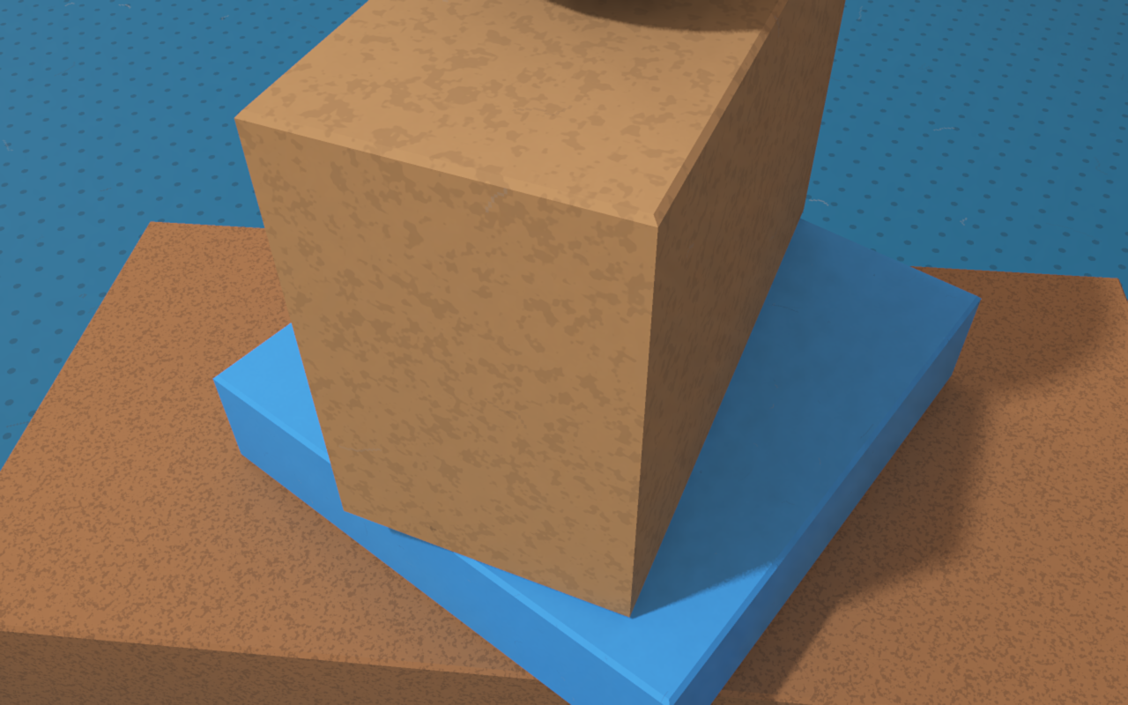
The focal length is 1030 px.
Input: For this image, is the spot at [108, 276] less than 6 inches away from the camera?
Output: No.
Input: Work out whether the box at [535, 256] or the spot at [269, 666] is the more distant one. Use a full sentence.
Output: Between the box at [535, 256] and the spot at [269, 666], the one lying at greater depth is the spot at [269, 666].
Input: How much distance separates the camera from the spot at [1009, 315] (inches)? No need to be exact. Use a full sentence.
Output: The distance between the camera and the spot at [1009, 315] comes out to 9 inches.
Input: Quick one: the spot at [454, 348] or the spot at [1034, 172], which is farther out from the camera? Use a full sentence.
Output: Comparing the spot at [1034, 172] with the spot at [454, 348], the object at greater depth is the spot at [1034, 172].
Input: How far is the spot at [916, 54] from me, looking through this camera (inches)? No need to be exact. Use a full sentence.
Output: The distance between the lens and the spot at [916, 54] is 17 inches.
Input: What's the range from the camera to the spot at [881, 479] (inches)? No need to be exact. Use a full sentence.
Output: The depth of the spot at [881, 479] is 8 inches.
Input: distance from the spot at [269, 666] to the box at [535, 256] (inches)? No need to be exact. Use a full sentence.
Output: The straight-line distance between the spot at [269, 666] and the box at [535, 256] is 4 inches.
